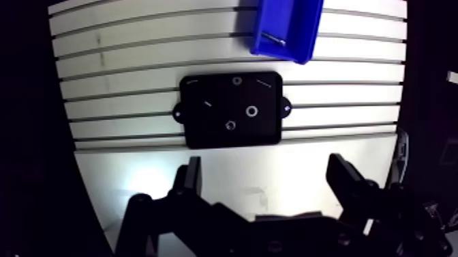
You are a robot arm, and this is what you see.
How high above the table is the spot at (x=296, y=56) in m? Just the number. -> 0.031
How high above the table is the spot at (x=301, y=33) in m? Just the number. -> 0.025
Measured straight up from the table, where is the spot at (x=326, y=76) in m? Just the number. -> 0.000
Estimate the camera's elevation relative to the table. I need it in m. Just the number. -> 0.509
